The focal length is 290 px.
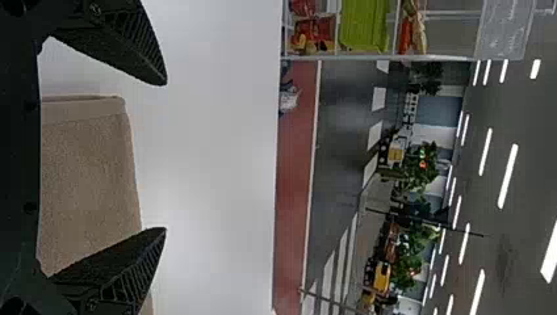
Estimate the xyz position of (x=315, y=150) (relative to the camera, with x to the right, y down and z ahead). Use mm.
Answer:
(465, -75, 3561)

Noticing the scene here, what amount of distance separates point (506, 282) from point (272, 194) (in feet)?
19.382

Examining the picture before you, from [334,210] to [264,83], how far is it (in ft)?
14.619

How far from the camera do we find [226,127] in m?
0.498

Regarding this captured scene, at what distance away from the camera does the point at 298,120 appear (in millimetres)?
2929

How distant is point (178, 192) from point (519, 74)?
24.803 ft

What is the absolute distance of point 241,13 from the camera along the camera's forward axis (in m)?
0.481

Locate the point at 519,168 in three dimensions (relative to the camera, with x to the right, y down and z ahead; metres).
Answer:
(4.217, 0.217, 4.927)

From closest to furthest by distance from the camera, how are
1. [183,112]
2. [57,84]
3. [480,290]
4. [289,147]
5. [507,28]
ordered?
[57,84] < [183,112] < [507,28] < [289,147] < [480,290]

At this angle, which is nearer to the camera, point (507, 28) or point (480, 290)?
point (507, 28)

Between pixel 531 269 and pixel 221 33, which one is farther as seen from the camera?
pixel 531 269

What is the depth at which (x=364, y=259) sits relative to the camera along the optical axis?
934.6 cm

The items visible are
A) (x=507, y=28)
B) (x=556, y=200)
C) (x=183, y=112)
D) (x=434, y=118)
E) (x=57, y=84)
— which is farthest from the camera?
(x=434, y=118)

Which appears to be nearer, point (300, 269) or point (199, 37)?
point (199, 37)

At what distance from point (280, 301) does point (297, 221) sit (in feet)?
3.041

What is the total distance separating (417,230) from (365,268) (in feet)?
15.552

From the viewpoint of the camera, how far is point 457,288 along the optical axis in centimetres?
802.7

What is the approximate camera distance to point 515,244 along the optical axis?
455.8cm

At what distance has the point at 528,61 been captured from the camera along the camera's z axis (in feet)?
17.681

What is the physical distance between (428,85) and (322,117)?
11.758m

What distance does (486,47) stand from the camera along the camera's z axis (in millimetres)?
1336

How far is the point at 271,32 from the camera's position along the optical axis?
0.564 meters

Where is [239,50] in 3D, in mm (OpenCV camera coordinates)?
(-68, -185, 495)
